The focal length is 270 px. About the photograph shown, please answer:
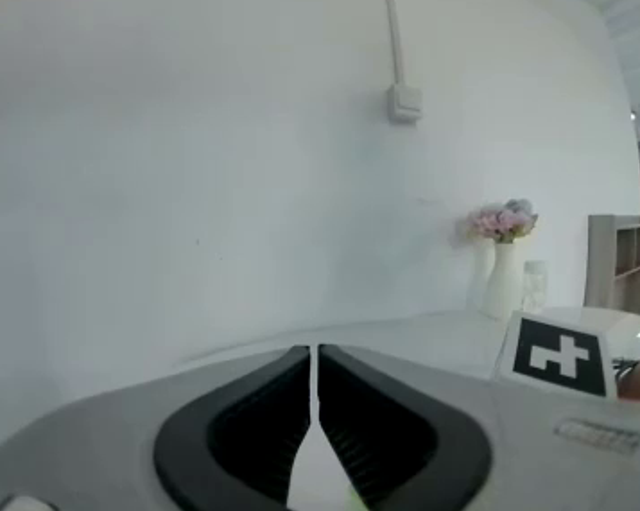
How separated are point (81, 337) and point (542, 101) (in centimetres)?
173.1

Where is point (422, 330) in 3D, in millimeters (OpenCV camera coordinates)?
(243, 185, 627)

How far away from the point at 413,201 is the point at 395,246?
13.3 centimetres

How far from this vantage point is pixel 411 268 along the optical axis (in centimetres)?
72.0

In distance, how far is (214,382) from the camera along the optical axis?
80mm

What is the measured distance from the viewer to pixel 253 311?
63.7 cm

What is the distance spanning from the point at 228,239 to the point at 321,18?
2.163ft

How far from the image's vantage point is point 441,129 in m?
0.70

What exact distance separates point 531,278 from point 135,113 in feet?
3.68

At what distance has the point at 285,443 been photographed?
9.7 cm

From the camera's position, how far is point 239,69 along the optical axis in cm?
55.9

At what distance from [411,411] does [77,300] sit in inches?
30.77

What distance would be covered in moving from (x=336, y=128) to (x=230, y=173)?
0.29 meters

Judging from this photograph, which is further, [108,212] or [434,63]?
[434,63]

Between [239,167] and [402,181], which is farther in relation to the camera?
[402,181]

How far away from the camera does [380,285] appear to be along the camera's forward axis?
0.70 metres

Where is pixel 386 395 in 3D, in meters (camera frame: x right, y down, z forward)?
(0.019, 0.041, 0.075)

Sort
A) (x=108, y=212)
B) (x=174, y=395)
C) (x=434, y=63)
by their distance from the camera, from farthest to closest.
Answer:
(x=434, y=63)
(x=108, y=212)
(x=174, y=395)

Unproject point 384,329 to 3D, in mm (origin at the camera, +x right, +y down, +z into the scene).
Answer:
(155, 181, 648)

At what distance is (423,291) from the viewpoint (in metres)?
0.74

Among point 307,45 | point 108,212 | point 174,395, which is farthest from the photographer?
point 307,45

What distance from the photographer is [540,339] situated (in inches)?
5.10

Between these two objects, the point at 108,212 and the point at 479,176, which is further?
the point at 479,176
